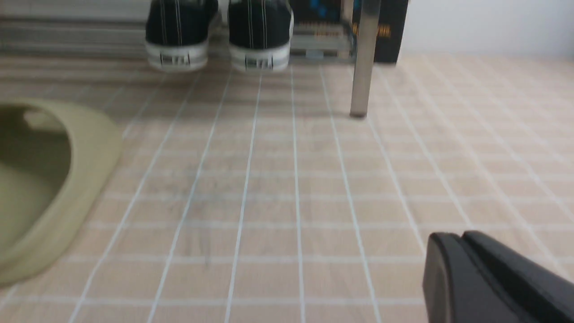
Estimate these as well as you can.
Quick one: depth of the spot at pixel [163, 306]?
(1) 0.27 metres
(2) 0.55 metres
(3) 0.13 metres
(1)
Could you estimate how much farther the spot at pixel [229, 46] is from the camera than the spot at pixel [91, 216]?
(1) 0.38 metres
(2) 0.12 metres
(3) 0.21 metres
(2)
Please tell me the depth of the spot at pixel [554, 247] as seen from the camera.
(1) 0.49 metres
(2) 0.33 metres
(2)
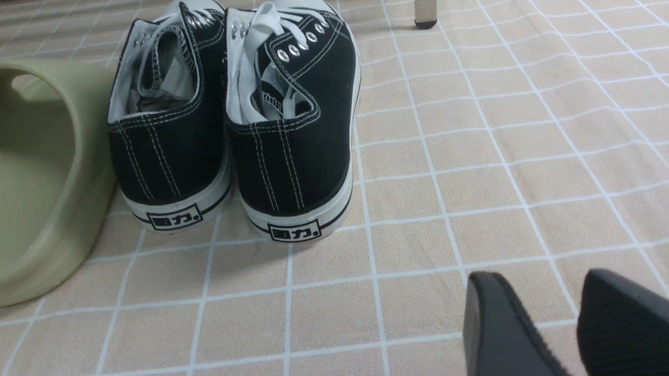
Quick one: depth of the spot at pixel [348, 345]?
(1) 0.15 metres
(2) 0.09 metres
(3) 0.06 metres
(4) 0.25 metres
(4)
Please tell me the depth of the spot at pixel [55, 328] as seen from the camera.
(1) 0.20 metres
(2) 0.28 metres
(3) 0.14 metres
(2)
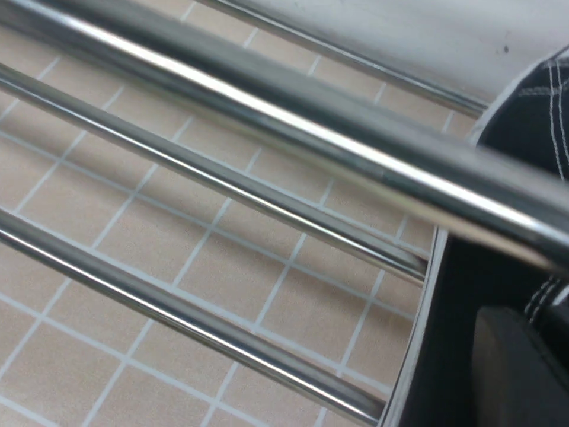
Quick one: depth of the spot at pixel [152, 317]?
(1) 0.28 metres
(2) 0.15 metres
(1)
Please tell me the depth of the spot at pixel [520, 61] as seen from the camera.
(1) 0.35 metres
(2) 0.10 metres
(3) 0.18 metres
(1)
